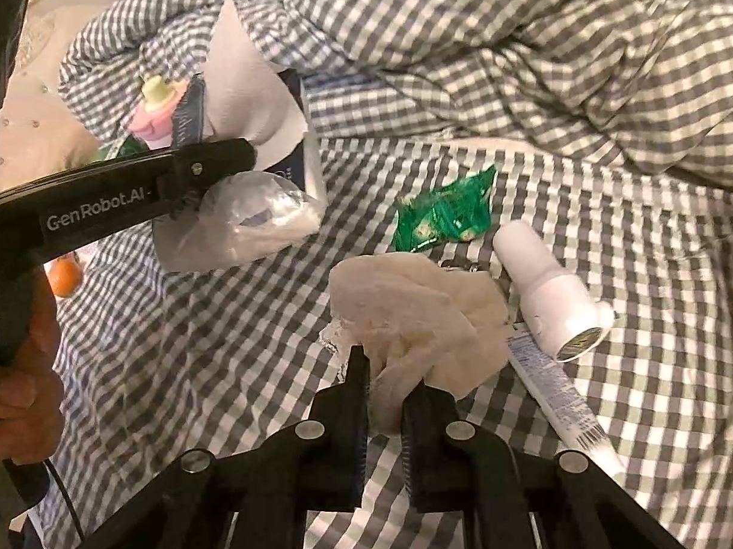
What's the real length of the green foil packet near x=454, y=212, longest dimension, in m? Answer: 0.076 meters.
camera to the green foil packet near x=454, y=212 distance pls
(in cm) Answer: 26.1 centimeters.
